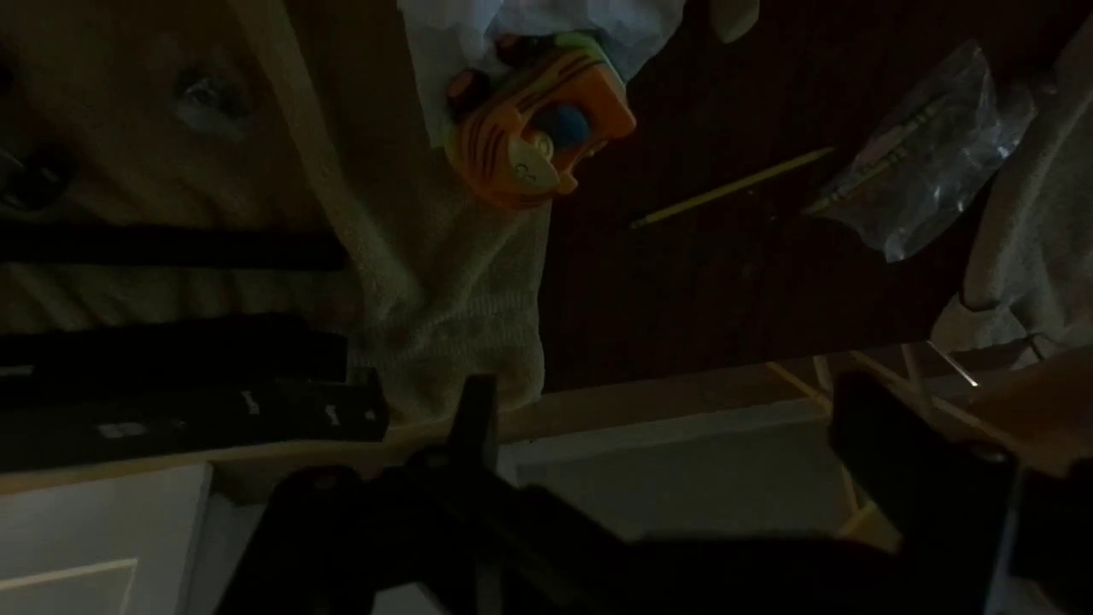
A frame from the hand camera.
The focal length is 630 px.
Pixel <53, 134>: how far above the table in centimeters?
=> 1.8cm.
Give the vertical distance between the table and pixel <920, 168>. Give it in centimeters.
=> 2.0cm.
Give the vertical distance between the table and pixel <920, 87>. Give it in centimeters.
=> 0.0cm.
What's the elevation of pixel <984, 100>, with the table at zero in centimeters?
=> 2.3cm.
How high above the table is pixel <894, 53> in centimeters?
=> 0.0cm.
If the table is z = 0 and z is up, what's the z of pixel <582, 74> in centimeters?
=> 5.4cm.
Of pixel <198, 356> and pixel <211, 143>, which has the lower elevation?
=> Pixel <211, 143>.
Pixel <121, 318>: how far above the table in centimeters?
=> 2.3cm.
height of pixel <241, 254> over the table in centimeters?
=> 2.8cm.
